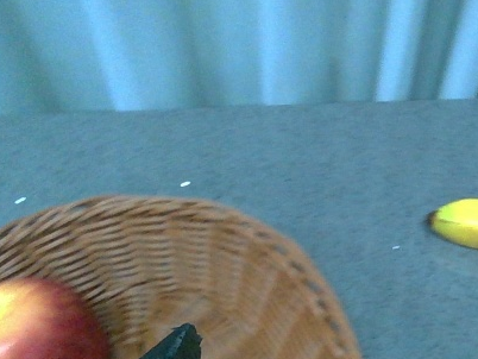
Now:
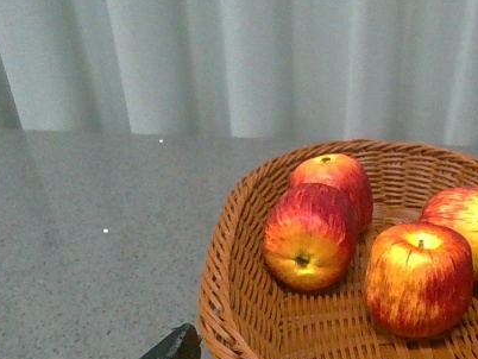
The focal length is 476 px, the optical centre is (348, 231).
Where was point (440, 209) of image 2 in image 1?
out of view
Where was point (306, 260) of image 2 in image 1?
out of view
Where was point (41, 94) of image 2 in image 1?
out of view
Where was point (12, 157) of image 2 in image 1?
out of view
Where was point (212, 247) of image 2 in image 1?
out of view
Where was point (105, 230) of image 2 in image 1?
out of view
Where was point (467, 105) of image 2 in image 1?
[286, 53]
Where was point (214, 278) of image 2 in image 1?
out of view
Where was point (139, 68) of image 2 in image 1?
out of view
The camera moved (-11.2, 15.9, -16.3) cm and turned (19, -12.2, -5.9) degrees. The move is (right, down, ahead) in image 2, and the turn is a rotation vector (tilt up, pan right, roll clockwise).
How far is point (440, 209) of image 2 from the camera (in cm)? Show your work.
Match in image 1: out of view, so can't triangulate
Estimated depth ≈ 32.8 cm
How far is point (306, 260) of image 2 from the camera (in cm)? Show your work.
Match in image 1: out of view, so can't triangulate
Estimated depth ≈ 31.7 cm
